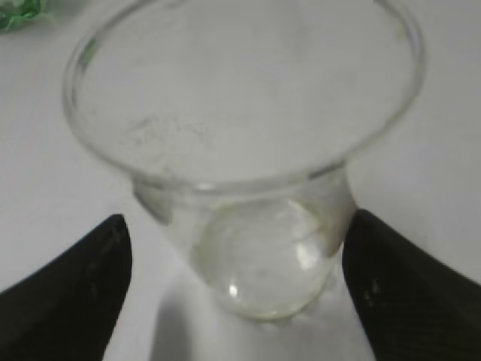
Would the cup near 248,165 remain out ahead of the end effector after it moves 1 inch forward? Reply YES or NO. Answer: YES
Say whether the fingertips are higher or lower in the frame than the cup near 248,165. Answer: lower
